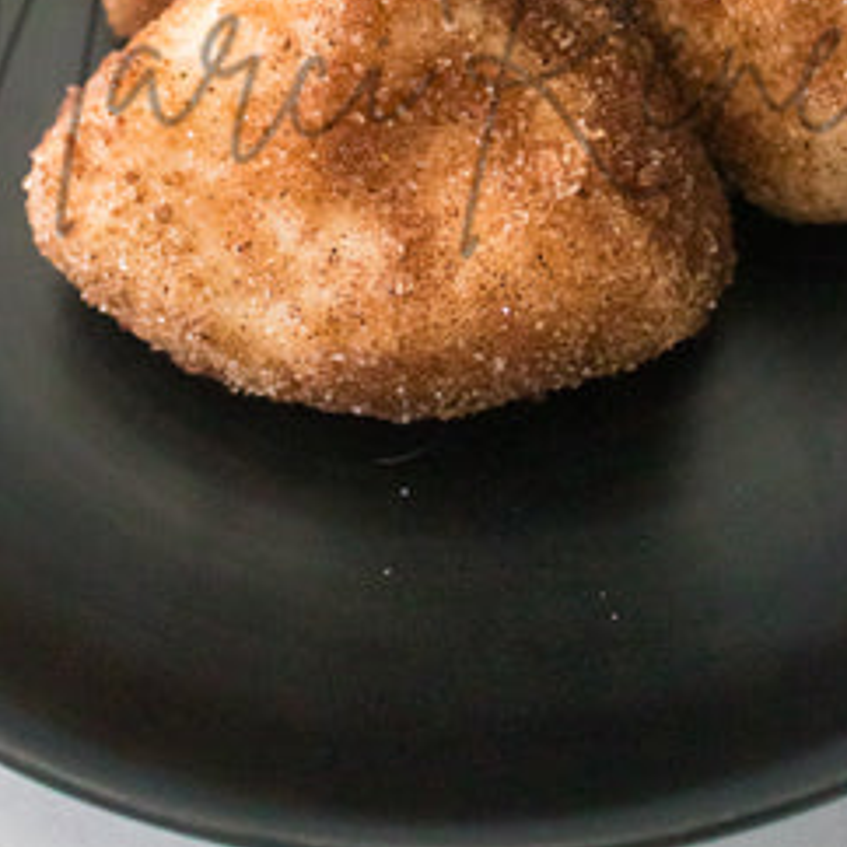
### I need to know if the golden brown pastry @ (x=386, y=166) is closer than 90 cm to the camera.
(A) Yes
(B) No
A

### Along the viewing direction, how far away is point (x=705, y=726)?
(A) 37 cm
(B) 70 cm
A

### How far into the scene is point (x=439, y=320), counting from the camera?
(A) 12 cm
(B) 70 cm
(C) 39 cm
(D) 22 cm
C

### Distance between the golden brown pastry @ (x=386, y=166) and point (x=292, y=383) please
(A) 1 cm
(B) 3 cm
B

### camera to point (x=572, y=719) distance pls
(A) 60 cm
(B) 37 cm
B

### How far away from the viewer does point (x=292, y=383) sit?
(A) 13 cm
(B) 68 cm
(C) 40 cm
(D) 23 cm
C

